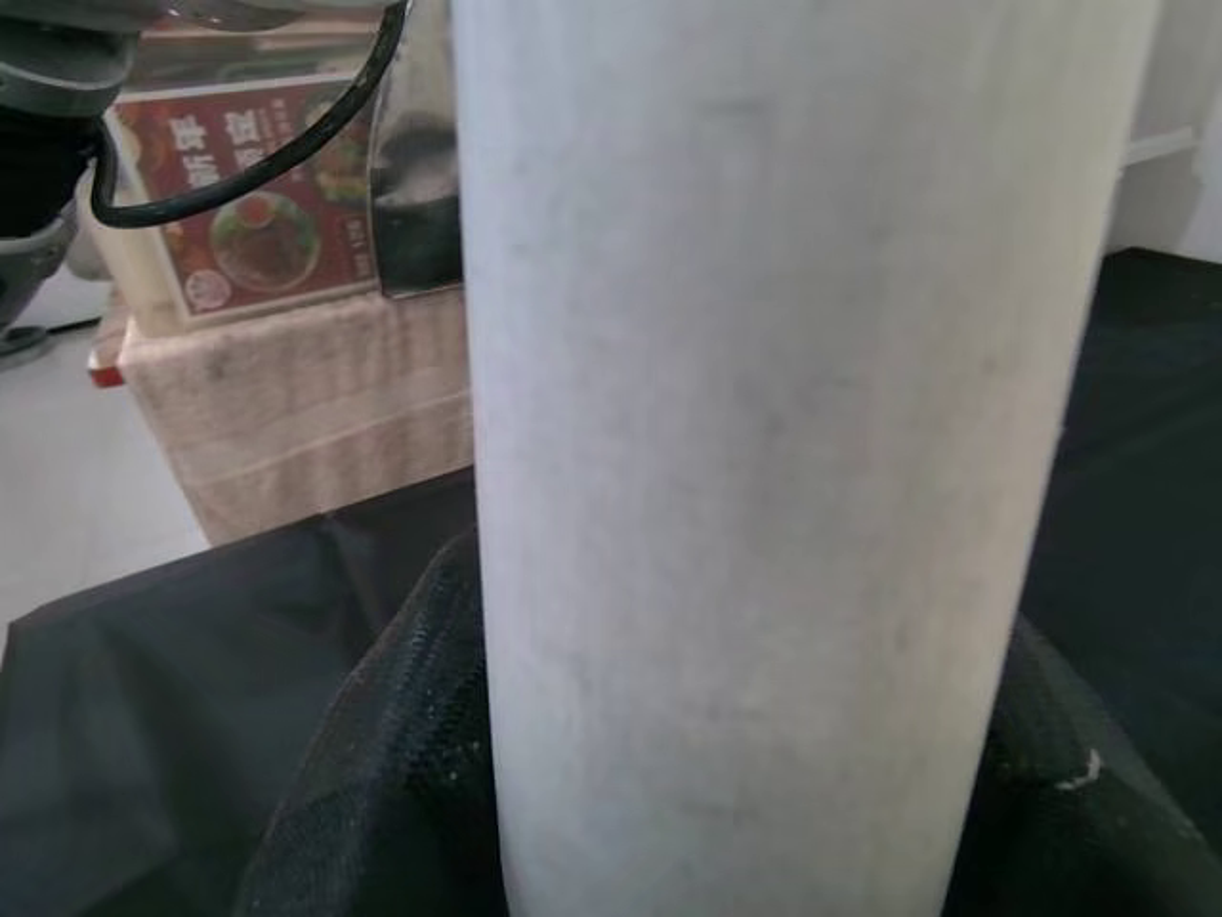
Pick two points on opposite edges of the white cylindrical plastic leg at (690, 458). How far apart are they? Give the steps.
Physical span ≈ 4.2 cm
Edge pixels: (478, 458), (1049, 458)
Span in the image = 1049 - 478 = 571 px
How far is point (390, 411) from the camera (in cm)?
72.9
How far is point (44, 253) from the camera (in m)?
0.24
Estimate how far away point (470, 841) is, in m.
0.06
